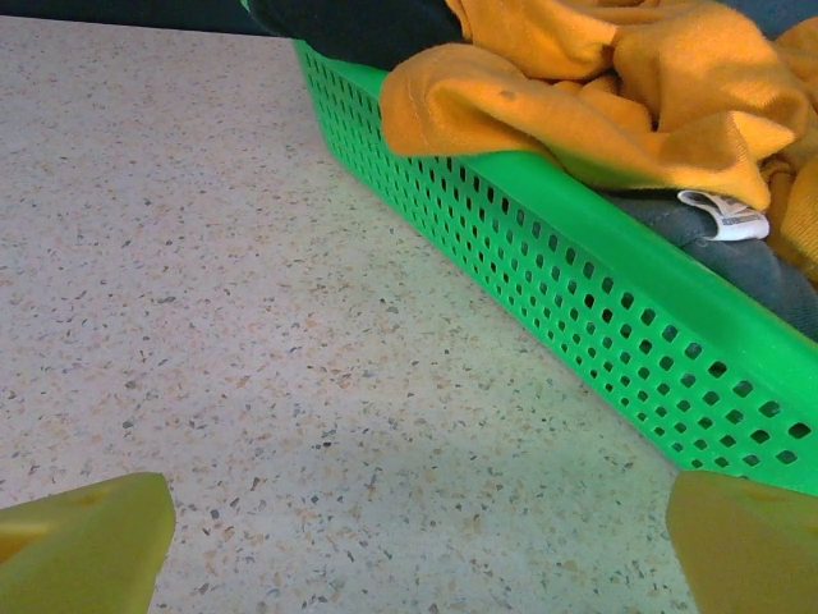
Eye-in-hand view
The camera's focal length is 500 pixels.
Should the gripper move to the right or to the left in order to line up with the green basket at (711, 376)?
Right.

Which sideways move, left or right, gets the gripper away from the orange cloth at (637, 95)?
Left.

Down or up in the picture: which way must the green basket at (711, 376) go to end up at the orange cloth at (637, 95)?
Up.

